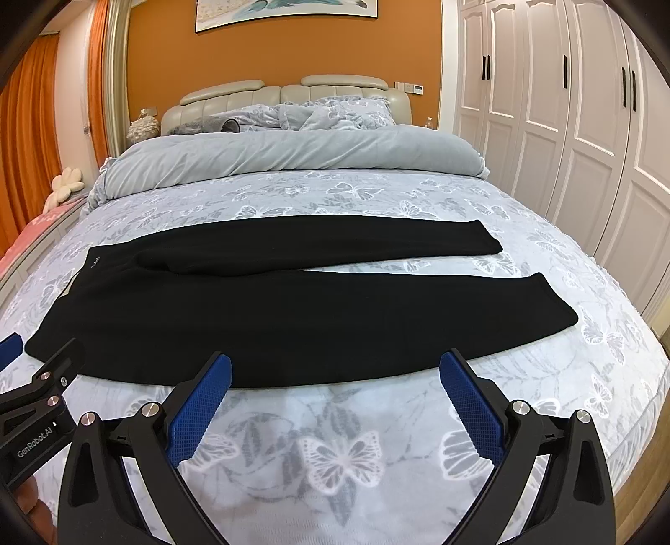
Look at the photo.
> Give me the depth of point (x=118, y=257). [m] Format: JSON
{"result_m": 0.392}
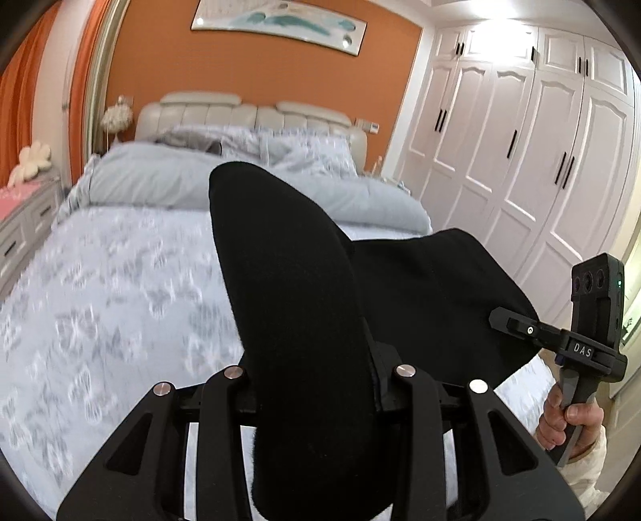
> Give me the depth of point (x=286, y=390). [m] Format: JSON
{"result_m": 0.071}
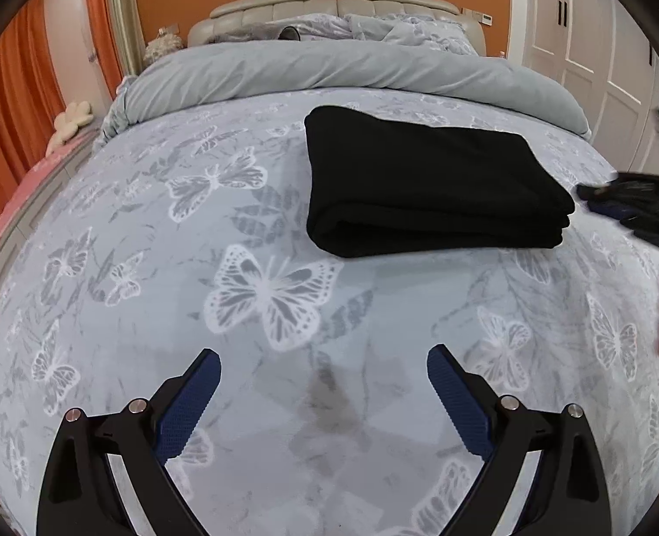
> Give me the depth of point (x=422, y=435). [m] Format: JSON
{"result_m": 0.136}
